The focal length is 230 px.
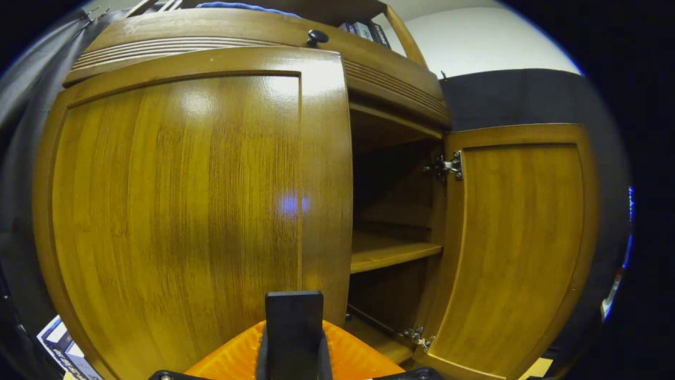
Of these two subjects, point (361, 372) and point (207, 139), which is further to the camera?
point (207, 139)

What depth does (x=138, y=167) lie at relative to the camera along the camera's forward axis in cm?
8.8

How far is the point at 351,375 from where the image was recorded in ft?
0.21

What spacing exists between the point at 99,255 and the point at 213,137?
104 mm

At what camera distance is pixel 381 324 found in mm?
433

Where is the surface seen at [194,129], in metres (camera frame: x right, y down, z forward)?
(-0.074, -0.041, 0.103)

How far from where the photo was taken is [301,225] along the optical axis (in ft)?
0.41

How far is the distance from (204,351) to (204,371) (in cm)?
5.6

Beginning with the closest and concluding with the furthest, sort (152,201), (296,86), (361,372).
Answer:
(361,372)
(152,201)
(296,86)

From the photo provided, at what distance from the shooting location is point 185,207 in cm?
9.9

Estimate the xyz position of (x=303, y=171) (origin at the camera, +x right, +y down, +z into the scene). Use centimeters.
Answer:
(-1.9, -1.2, 12.8)

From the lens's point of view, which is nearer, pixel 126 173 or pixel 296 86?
pixel 126 173

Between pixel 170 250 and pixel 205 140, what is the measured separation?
71 mm

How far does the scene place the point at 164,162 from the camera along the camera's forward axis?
95 mm

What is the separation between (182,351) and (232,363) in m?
0.06

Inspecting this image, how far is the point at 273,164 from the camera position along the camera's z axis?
0.399ft

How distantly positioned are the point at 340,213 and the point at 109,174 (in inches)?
5.48

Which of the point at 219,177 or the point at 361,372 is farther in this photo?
the point at 219,177

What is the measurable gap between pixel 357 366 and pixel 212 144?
143mm

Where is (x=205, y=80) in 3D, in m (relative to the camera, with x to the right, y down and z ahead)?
(-0.072, -0.078, 0.105)

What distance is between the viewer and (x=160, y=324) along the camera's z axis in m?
0.08

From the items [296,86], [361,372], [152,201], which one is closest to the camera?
[361,372]

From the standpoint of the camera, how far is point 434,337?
31.2 centimetres
